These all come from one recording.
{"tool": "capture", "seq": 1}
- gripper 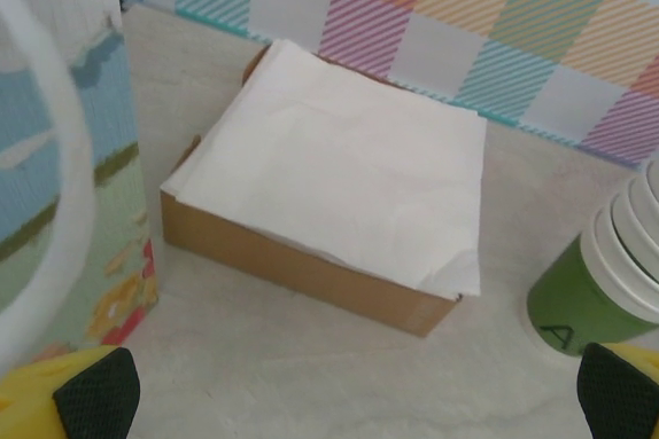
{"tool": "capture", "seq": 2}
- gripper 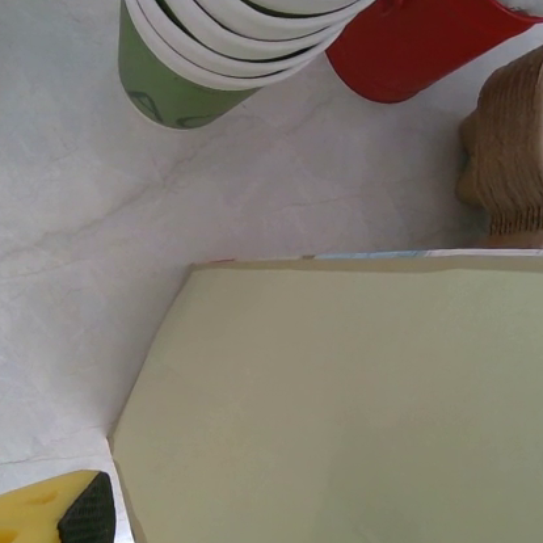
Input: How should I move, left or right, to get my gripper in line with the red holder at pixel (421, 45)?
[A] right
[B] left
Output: [A]
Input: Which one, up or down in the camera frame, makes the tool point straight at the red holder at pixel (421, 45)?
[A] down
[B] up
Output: [B]
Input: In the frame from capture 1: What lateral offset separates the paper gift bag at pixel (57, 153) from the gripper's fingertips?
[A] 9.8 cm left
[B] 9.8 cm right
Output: [A]
